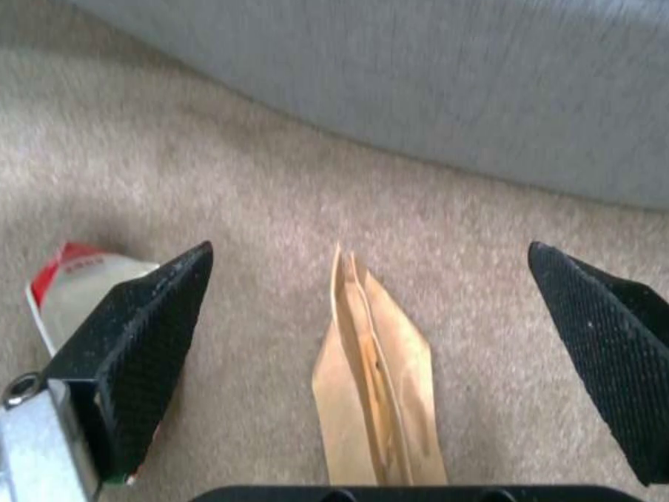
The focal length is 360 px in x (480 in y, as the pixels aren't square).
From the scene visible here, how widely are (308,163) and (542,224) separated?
22.3cm

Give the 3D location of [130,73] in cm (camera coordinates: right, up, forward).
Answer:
(-22.0, 14.4, 39.3)

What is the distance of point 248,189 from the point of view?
13.91 inches

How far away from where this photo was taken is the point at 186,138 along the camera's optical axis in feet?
1.223

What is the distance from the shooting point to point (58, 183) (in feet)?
1.232

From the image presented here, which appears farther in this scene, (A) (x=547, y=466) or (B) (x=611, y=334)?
(A) (x=547, y=466)

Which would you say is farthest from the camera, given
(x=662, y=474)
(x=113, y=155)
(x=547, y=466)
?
(x=113, y=155)

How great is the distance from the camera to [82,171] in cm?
37.6

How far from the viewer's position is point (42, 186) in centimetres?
37.6

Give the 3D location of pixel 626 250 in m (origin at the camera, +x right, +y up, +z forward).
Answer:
(0.264, 0.000, 0.323)

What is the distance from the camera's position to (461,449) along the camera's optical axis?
11.66 inches

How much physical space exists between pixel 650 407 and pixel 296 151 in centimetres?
32.0

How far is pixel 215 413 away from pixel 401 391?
0.517 feet

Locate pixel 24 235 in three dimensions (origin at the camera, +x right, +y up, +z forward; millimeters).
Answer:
(-310, 11, 365)

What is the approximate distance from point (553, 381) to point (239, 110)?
13.72 inches

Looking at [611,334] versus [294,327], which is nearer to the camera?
[611,334]

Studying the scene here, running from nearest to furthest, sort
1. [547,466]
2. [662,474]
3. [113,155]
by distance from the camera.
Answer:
[662,474] < [547,466] < [113,155]

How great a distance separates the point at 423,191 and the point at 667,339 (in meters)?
0.276

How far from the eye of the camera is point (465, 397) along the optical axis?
0.303m

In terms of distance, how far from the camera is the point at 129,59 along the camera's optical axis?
1.298 feet

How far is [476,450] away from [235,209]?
26.5 cm

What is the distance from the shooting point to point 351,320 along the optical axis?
1.037 ft

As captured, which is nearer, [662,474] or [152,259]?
[662,474]
